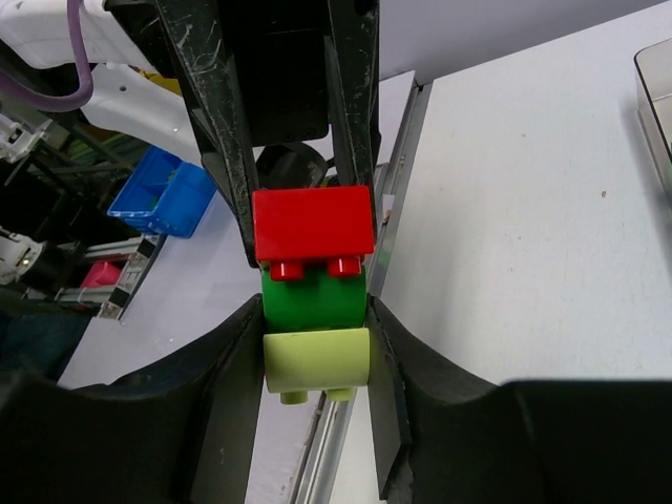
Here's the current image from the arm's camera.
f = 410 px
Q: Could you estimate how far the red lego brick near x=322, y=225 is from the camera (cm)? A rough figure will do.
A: 11 centimetres
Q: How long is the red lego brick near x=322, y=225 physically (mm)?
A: 31 millimetres
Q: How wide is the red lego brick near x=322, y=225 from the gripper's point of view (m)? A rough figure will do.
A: 0.02 metres
